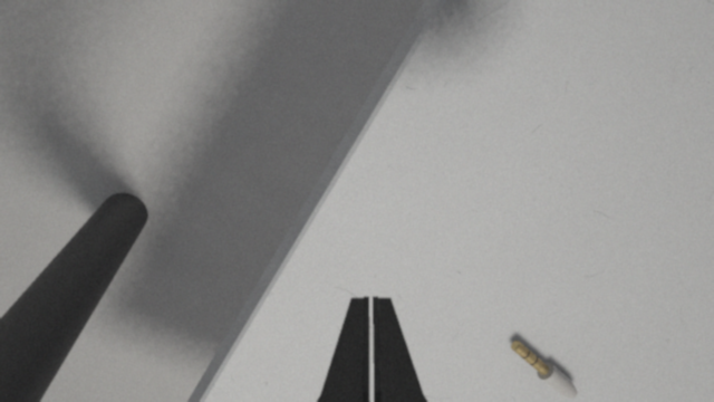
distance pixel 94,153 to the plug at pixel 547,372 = 95 cm
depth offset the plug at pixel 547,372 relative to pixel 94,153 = -70 cm
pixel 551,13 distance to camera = 25 cm
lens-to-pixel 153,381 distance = 120 cm
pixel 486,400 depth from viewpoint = 32 cm
